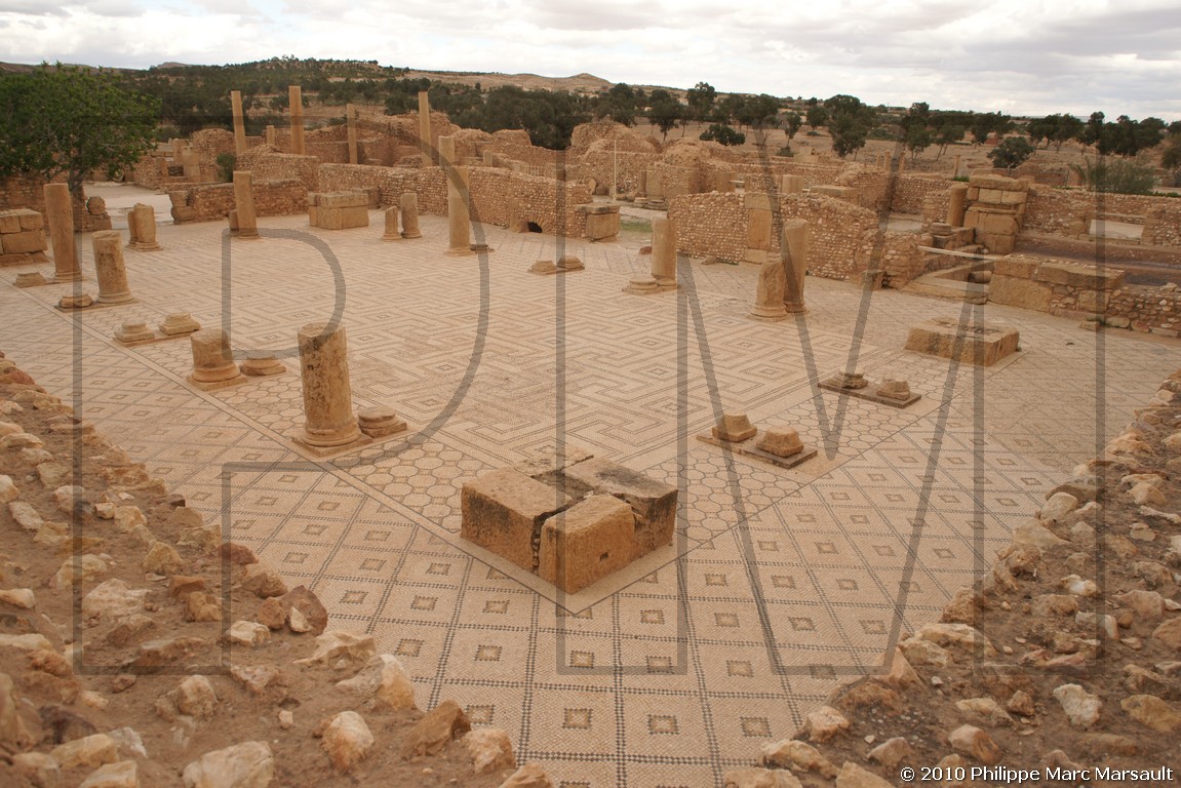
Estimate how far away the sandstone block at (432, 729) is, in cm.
219.6
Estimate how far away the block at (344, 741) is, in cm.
214.8
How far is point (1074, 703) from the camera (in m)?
2.670
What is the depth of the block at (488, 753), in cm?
213.4
